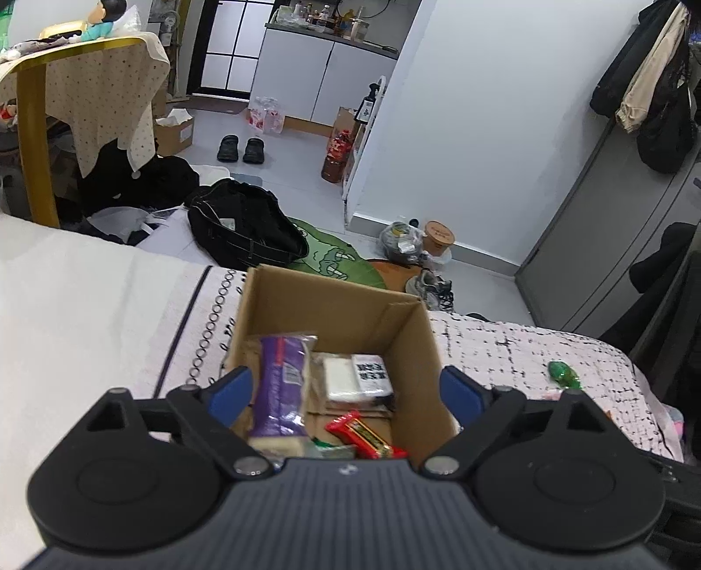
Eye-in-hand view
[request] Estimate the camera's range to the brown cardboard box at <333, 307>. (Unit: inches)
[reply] 12 inches
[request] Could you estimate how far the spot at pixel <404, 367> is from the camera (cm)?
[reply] 29 centimeters
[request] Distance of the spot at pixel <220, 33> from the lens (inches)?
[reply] 77 inches
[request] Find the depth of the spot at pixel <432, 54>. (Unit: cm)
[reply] 91 centimeters
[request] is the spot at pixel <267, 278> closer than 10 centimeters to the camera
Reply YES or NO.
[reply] NO
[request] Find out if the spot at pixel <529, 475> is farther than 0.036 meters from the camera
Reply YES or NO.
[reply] YES
